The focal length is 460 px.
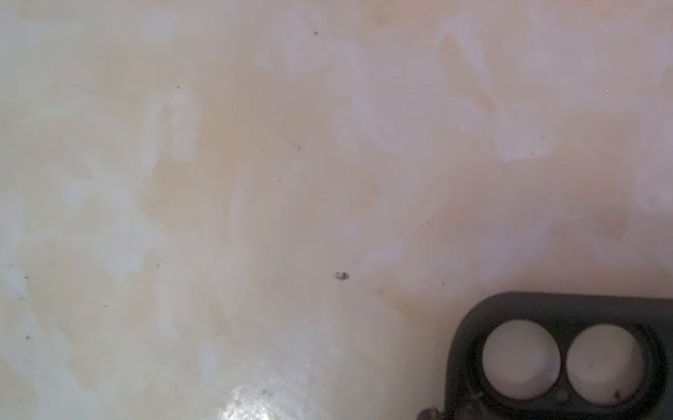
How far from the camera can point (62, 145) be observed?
0.121m

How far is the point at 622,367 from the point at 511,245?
3.4 cm

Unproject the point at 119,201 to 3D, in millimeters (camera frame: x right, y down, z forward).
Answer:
(-46, -2, 118)

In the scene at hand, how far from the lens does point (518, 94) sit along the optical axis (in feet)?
0.305

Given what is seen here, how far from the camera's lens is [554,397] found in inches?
3.71

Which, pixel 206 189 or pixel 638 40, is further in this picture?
pixel 206 189

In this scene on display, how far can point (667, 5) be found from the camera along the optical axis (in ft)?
0.272

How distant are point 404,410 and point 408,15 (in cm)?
8.1

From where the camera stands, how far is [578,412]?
0.093 meters

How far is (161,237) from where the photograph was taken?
0.116 meters

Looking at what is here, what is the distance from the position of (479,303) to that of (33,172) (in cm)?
10.4

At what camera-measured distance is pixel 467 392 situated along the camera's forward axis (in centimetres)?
9.8

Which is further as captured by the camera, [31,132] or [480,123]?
[31,132]

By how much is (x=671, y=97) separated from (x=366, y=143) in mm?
67

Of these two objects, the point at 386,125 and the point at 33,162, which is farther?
the point at 33,162

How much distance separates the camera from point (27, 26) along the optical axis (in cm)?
12.1

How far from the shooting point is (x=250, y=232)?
111mm

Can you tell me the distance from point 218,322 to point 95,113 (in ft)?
0.170

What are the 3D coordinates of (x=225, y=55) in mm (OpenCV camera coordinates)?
(-23, -33, 110)

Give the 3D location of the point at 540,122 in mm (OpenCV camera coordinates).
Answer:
(44, -18, 92)
